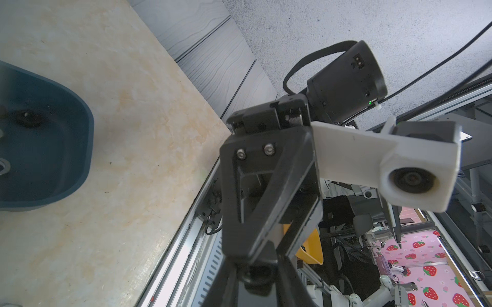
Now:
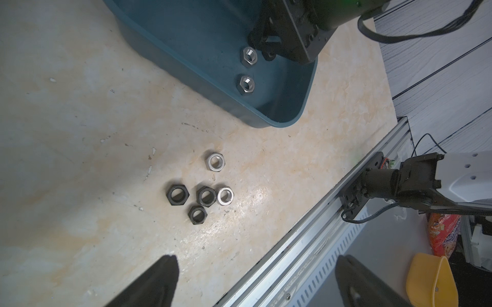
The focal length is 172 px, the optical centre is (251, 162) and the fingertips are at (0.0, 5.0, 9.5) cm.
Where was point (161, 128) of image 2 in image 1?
out of view
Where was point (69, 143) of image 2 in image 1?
out of view
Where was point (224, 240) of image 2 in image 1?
out of view
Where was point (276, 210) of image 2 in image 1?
[117, 276]
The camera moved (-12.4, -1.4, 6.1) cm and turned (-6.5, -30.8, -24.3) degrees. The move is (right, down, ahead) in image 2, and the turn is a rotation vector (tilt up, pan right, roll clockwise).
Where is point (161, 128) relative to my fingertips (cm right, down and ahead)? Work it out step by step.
Same point in image 1: out of view, so can't triangulate
Depth ≈ 20.8 cm
Right of the camera ≈ -11.0 cm
Down from the camera ≈ -3.8 cm
From the fingertips = (right, down, depth) - fingertips = (-11.0, -3.8, 20.8) - (0.0, 5.0, 9.5) = (-11.0, -8.8, 11.3) cm
Would closing now pinch that exact spot? no
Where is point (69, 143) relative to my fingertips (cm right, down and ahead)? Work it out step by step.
Same point in image 1: out of view, so can't triangulate
Depth ≈ 16.8 cm
Right of the camera = (x - centre x) · depth / focal length = (69 - 251) · 16.8 / 172 = -17.8 cm
Down from the camera = (y - centre y) · depth / focal length = (143 - 162) · 16.8 / 172 = -1.9 cm
From the fingertips = (right, down, depth) - fingertips = (-17.8, -1.9, 16.8) - (0.0, 5.0, 9.5) = (-17.8, -6.9, 7.3) cm
Would closing now pinch that exact spot? no
